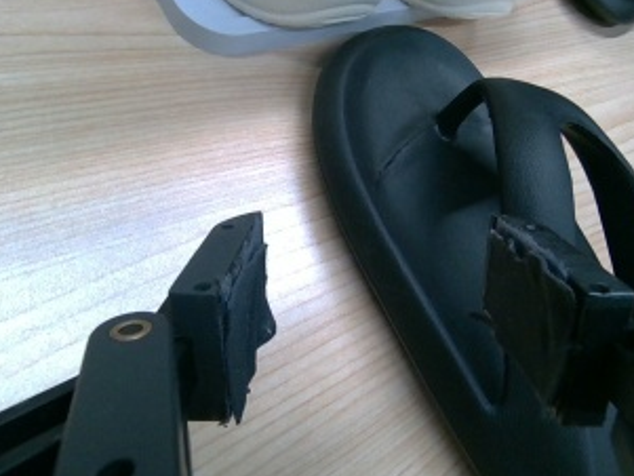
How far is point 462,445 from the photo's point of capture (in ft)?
0.53

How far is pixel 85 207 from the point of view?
0.15 meters

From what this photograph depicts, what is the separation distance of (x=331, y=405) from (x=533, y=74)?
0.24m

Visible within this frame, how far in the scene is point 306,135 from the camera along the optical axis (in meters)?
0.20

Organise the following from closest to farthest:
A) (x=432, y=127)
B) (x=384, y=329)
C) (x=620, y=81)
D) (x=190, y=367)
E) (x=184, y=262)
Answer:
(x=190, y=367)
(x=184, y=262)
(x=384, y=329)
(x=432, y=127)
(x=620, y=81)

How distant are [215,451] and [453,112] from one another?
16.5cm

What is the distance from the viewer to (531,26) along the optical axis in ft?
1.00

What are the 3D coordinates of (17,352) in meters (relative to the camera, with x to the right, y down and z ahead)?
(-0.085, 0.033, 0.132)

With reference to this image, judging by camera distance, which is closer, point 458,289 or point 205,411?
point 205,411

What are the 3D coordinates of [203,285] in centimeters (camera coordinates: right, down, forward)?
(-1.9, 0.8, 7.5)

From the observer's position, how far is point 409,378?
0.578 feet

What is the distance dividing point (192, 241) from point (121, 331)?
0.10 m

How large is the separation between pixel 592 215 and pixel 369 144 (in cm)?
15.5

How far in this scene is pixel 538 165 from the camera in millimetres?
157

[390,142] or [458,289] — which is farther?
[390,142]

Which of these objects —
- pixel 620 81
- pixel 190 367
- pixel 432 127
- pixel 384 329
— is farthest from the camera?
pixel 620 81

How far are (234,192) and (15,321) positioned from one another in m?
0.08

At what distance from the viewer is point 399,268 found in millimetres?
164

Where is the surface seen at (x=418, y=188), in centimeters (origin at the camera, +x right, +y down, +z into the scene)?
(4.3, -2.1, 19.2)

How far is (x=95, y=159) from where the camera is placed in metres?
0.16

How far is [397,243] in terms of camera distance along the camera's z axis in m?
0.17

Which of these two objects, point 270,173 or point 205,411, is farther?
point 270,173

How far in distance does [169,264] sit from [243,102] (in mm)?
77
